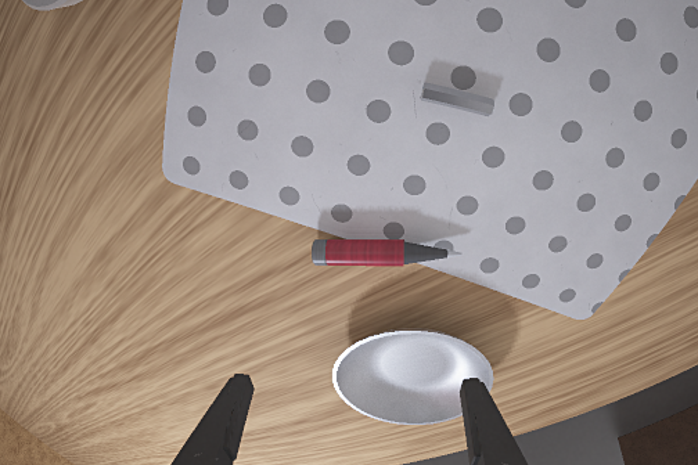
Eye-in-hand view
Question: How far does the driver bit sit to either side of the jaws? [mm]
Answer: 45 right

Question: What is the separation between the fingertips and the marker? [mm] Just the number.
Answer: 111

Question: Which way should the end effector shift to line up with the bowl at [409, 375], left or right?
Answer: right

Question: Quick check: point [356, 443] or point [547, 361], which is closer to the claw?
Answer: point [547, 361]

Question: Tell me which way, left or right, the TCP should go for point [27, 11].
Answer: left

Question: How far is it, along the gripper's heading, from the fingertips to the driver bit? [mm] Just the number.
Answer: 110

